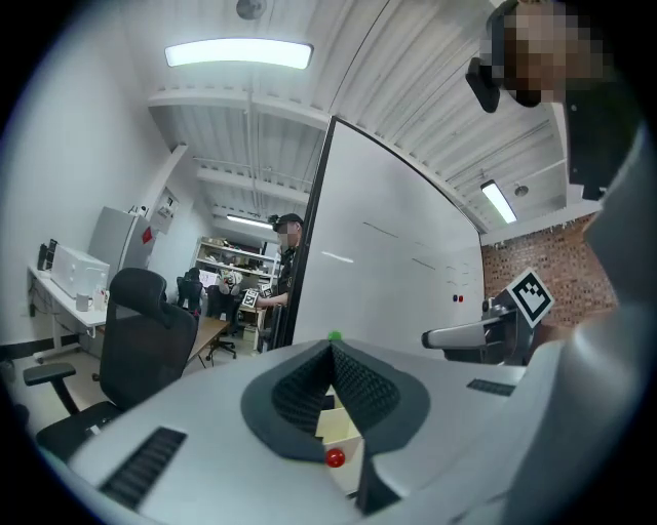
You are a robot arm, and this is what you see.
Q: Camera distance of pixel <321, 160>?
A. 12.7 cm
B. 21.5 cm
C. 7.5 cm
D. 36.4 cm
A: D
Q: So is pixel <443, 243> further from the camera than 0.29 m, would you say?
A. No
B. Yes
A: B
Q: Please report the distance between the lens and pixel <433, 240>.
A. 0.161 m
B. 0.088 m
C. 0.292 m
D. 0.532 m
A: D
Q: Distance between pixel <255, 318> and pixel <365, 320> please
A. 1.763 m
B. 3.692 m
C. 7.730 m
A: B
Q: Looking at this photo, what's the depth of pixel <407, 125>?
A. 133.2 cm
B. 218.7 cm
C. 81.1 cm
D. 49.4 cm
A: A
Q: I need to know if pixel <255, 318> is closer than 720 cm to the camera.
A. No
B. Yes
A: B
